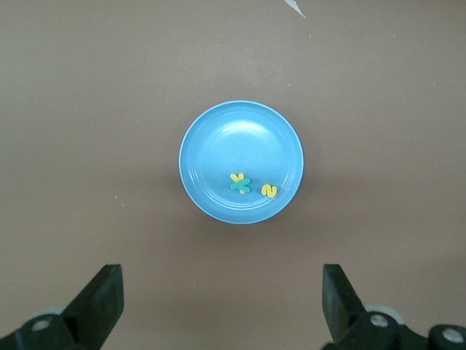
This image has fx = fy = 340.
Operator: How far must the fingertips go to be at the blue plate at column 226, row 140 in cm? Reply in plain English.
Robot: Around 39 centimetres, I'd say.
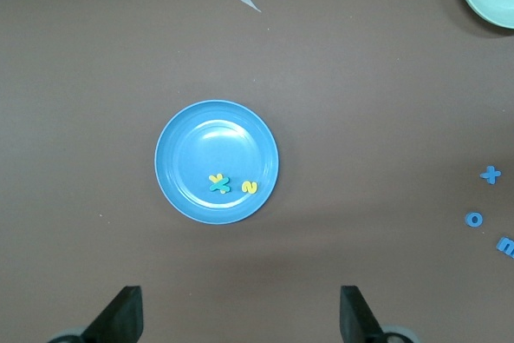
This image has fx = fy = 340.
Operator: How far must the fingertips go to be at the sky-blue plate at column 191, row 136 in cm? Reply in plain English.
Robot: Around 41 centimetres, I'd say.
